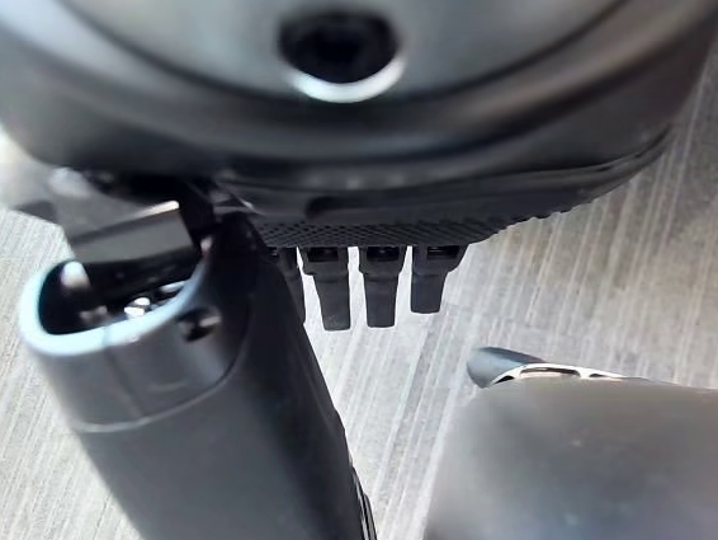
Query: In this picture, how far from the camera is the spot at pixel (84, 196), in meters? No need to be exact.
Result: 0.05 m
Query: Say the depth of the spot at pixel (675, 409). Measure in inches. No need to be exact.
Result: 3 in
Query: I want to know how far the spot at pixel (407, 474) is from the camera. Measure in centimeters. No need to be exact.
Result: 61 cm
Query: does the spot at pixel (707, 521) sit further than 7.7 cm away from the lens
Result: no
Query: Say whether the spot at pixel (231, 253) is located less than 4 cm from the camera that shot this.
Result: no
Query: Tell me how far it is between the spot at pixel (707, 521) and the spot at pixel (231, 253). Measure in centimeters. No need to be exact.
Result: 7 cm
